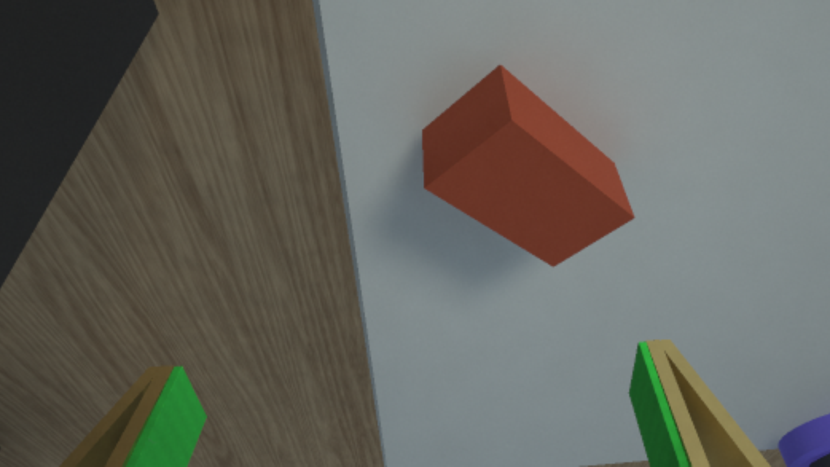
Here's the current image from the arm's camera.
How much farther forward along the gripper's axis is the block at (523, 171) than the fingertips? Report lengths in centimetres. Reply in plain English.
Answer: Measured along the approach axis, the fingertips are short of the block at (523, 171) by 7.4cm.
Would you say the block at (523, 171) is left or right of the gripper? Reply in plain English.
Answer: To bring the tool in line with the block at (523, 171), nudge it right.
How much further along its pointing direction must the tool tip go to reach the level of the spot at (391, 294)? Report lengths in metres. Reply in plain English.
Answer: Along the gripper's pointing direction, the spot at (391, 294) lies ahead of the fingertips by 0.114m.
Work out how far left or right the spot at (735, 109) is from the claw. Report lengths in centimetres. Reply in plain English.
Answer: I need to move sideways to line up with the spot at (735, 109), and the move is 9.5cm right.
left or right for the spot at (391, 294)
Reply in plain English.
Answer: In this image, the spot at (391, 294) sits on the gripper's left.
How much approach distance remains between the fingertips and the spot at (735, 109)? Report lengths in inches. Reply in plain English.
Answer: The approach depth from the fingertips to the spot at (735, 109) is about 4.0in.
